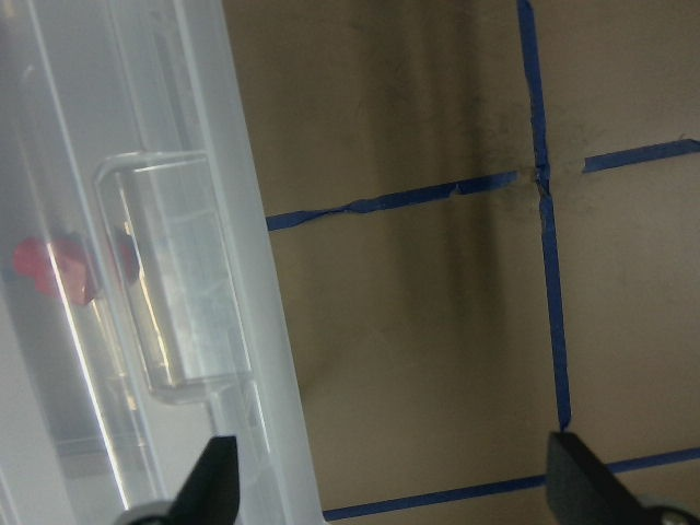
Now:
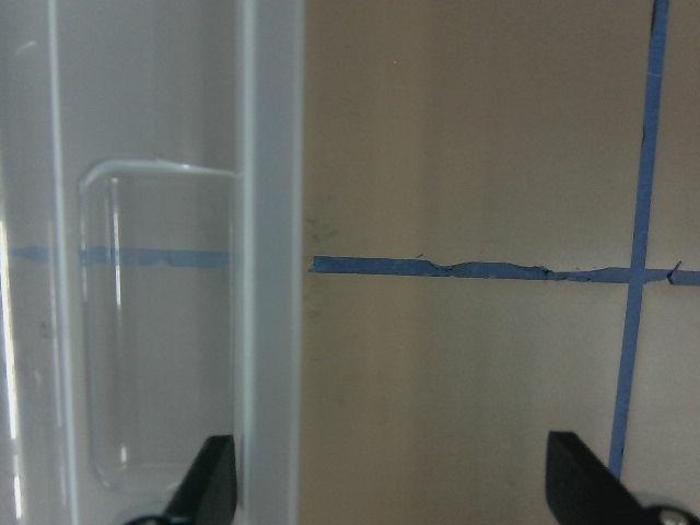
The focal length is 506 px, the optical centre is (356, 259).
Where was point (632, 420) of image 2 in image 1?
out of view
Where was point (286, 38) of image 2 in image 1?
out of view
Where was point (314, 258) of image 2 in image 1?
[586, 160]
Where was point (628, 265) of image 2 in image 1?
out of view
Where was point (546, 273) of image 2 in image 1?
out of view
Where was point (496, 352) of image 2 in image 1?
out of view
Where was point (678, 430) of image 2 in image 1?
out of view
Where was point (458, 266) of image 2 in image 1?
out of view
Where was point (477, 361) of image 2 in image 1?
out of view
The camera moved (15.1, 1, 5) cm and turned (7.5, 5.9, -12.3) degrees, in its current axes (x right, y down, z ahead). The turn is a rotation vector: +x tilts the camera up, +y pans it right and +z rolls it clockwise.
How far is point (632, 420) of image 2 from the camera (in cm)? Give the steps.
Same point in image 1: out of view, so can't triangulate
Depth ≈ 33.8 cm
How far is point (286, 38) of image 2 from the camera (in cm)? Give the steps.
Same point in image 1: out of view, so can't triangulate
Depth ≈ 29.3 cm
